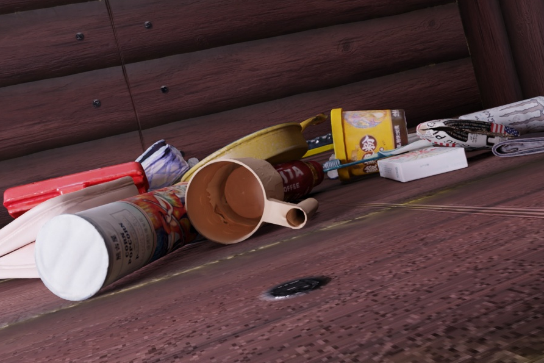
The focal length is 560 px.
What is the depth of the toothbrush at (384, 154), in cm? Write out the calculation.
Edge pixels: (323, 168), (430, 142)
Real size parallel to the image plane ≈ 16.2 cm
Size in pixels = sqrt((430 - 323)^2 + (168 - 142)^2) = 110 px
Depth = focal length * real size / size in pixels = 560 * 16.2 / 110 = 82.5 cm
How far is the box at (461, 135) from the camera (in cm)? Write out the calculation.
Edge pixels: (416, 127), (519, 134)
Real size parallel to the image plane ≈ 14.2 cm
Size in pixels = sqrt((519 - 416)^2 + (134 - 127)^2) = 103 px
Depth = focal length * real size / size in pixels = 560 * 14.2 / 103 = 77.2 cm
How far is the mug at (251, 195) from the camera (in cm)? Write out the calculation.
Edge pixels: (194, 228), (317, 201)
Real size parallel to the image plane ≈ 13.3 cm
Size in pixels = sqrt((317 - 194)^2 + (228 - 201)^2) = 126 px
Depth = focal length * real size / size in pixels = 560 * 13.3 / 126 = 59.1 cm
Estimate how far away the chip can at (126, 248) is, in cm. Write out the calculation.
Edge pixels: (36, 267), (192, 225)
Real size parallel to the image plane ≈ 15.8 cm
Size in pixels = sqrt((192 - 36)^2 + (267 - 225)^2) = 162 px
Depth = focal length * real size / size in pixels = 560 * 15.8 / 162 = 54.6 cm
